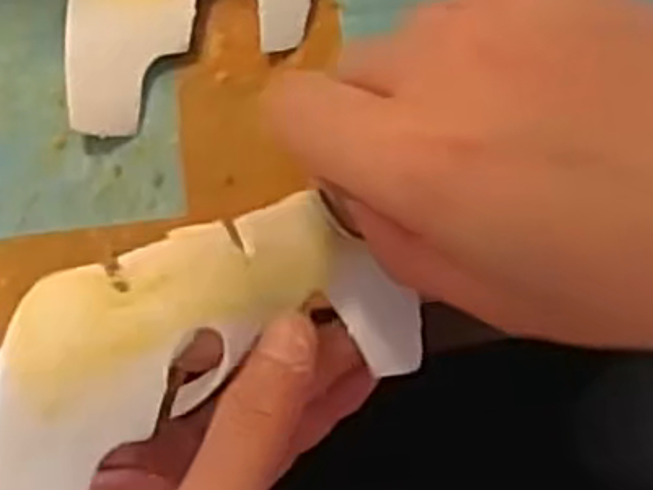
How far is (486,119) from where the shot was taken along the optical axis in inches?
8.38

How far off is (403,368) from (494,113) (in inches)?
4.27

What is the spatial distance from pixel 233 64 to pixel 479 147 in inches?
5.19

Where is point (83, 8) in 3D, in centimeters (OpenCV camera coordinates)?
(-7.3, -7.1, 31.0)

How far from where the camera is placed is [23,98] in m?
0.32

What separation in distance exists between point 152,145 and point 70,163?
1.00 inches

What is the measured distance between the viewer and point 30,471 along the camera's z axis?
229mm

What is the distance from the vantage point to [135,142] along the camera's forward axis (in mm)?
322

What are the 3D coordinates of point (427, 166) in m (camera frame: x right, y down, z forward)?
(0.020, -0.016, 0.216)

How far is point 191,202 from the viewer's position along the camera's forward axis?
322 mm

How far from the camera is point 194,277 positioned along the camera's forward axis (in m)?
0.26

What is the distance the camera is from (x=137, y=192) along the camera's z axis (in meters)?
0.32

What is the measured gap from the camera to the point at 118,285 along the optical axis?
248 mm

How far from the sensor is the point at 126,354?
0.795 feet

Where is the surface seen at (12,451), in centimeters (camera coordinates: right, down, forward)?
(-6.8, 4.4, 22.7)

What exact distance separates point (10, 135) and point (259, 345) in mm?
111
